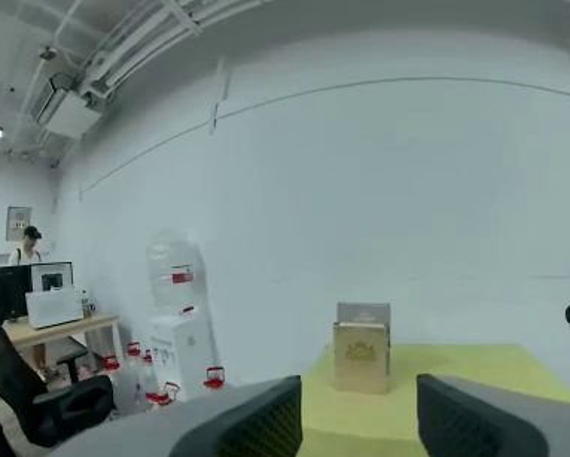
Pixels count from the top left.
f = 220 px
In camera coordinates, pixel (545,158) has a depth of 63.6 centimetres.
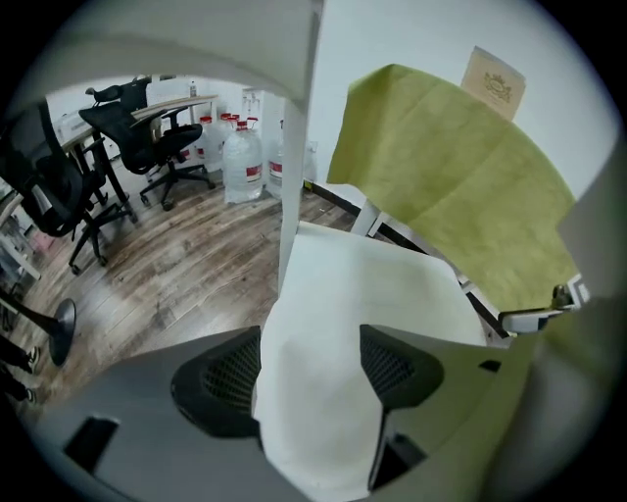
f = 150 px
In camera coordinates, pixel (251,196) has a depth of 103.2 centimetres.
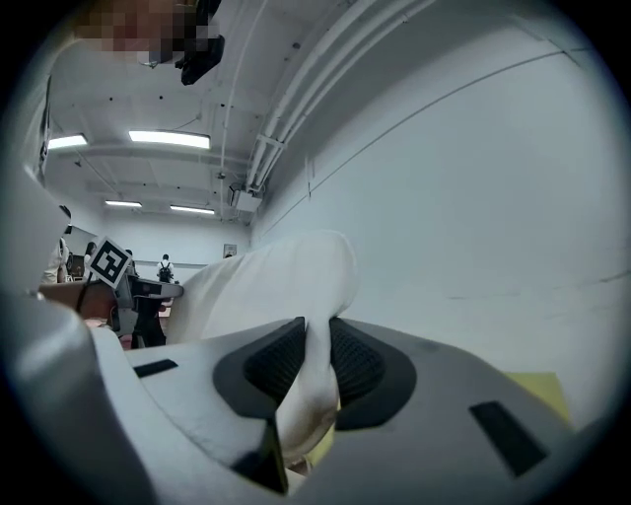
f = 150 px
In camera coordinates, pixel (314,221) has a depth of 165.6 centimetres.
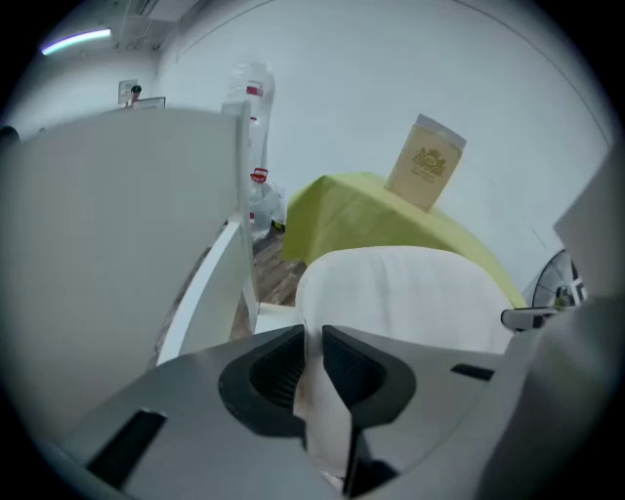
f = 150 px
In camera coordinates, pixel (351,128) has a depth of 73.7 centimetres.
